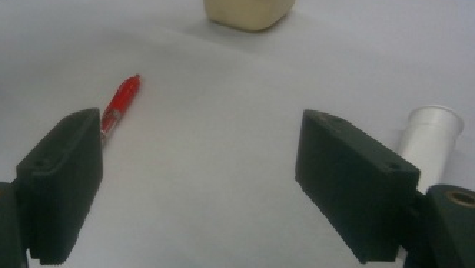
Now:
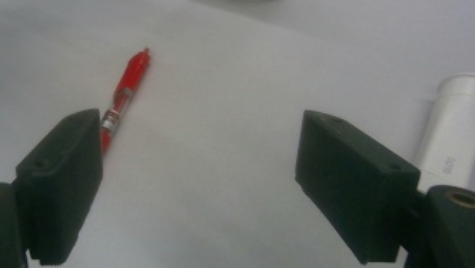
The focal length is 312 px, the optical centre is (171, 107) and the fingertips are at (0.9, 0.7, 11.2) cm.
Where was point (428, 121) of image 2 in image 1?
[398, 148]
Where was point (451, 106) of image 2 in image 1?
[417, 134]
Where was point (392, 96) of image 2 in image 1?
[366, 125]
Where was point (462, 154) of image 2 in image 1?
[427, 178]
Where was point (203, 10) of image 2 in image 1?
[194, 42]
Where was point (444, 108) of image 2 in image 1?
[412, 136]
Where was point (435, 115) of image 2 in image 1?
[404, 142]
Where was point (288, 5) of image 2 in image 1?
[274, 39]
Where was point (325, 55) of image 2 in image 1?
[306, 85]
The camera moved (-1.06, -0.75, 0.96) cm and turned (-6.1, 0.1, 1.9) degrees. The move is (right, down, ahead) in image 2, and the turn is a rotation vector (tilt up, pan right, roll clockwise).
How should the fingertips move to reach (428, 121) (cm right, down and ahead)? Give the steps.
In image 1: (398, 148)
Lens distortion: small
Without the rotation = (398, 148) rotated by (6.1, -0.1, -1.9) degrees = (396, 107)
Parallax in x = 396 - 428 = -32 px
Pixels from centre = 396 - 171 = 225 px
Depth = (focal length × move right - pixels from centre × move ahead) / parallax = (312 × (-1.06) - 225 × 0.96) / (-32) = (-330.72 - 216) / (-32) = -546.72 / (-32) = 17.1 cm
Right of the camera ≈ 14.3 cm
Down from the camera ≈ 0.8 cm
From the fingertips = (right, down, depth) - fingertips = (14.3, 0.8, 17.1) - (0.9, 0.7, 11.2) = (13.4, 0.1, 5.9) cm
Between the fingers? no
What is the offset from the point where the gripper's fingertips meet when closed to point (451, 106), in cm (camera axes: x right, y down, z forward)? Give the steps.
In image 1: (417, 134)
Lens distortion: small
Without the rotation = (417, 134) rotated by (6.1, -0.1, -1.9) degrees = (416, 93)
Parallax in x = 416 - 451 = -35 px
Pixels from centre = 416 - 171 = 245 px
Depth = (focal length × move right - pixels from centre × move ahead) / parallax = (312 × (-1.06) - 245 × 0.96) / (-35) = (-330.72 - 235.2) / (-35) = -565.92 / (-35) = 16.2 cm
Right of the camera ≈ 14.7 cm
Down from the camera ≈ 0.0 cm
From the fingertips = (right, down, depth) - fingertips = (14.7, 0.0, 16.2) - (0.9, 0.7, 11.2) = (13.8, -0.7, 5.0) cm
Between the fingers? no
